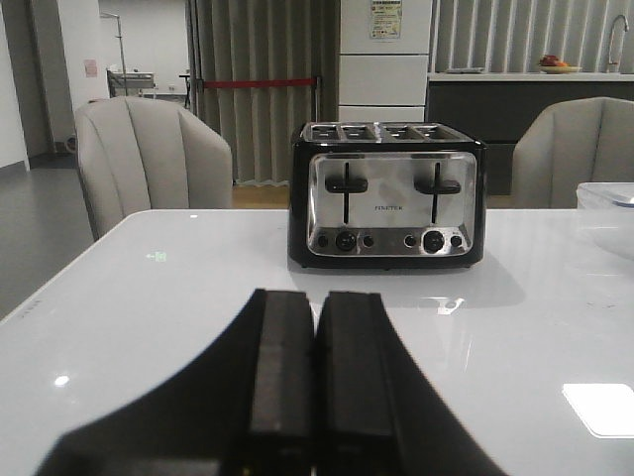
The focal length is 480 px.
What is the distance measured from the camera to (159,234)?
798 millimetres

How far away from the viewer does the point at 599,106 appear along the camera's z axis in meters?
1.623

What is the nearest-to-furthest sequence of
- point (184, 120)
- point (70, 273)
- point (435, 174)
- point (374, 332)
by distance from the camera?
point (374, 332), point (435, 174), point (70, 273), point (184, 120)

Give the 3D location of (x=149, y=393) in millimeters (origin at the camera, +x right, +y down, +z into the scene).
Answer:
(-26, 27, 74)

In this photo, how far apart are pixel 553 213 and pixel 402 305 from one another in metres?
0.490

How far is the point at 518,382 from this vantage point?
0.431 metres

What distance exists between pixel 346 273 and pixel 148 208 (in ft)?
3.660

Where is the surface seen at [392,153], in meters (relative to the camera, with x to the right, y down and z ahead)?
(0.093, -0.078, 0.604)

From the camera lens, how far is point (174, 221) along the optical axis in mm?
859

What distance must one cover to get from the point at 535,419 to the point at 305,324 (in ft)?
1.181

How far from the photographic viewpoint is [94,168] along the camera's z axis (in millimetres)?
1375

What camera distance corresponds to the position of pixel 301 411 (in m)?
0.076

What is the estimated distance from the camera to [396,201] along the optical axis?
24.60 inches

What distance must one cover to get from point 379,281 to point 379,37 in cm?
284.2

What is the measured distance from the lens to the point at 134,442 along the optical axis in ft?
0.202

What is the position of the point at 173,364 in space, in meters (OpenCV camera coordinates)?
(-0.134, 0.138, 0.455)

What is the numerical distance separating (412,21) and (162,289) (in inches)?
116.39

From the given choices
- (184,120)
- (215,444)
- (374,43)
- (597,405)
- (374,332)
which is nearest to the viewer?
(215,444)

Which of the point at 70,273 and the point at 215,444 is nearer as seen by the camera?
the point at 215,444

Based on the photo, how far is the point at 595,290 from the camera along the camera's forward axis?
607mm

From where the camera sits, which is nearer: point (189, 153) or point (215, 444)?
point (215, 444)

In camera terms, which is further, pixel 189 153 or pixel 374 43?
pixel 374 43

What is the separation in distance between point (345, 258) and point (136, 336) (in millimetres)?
268
